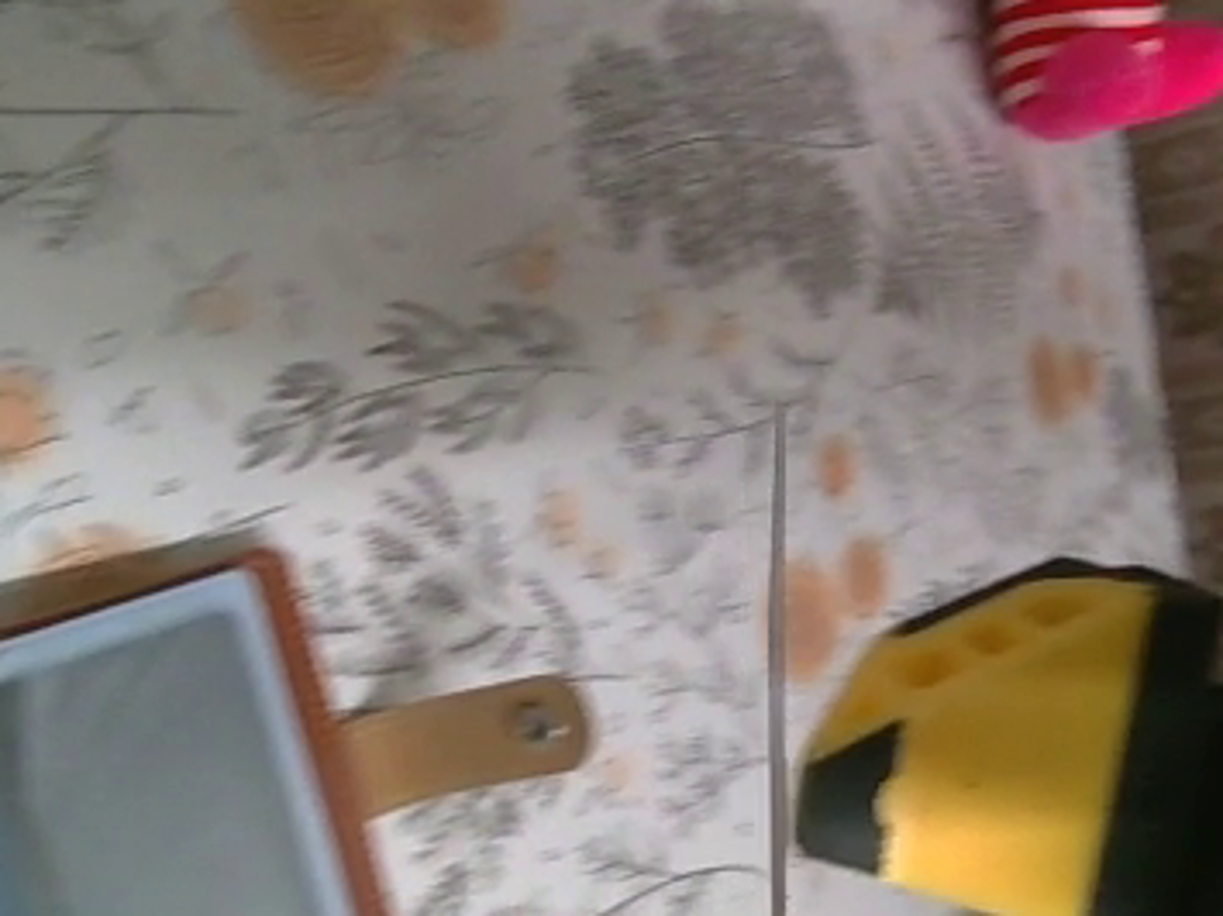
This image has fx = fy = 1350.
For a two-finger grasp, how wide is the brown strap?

Best guess: 0.022 meters.

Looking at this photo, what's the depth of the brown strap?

About 0.321 meters.

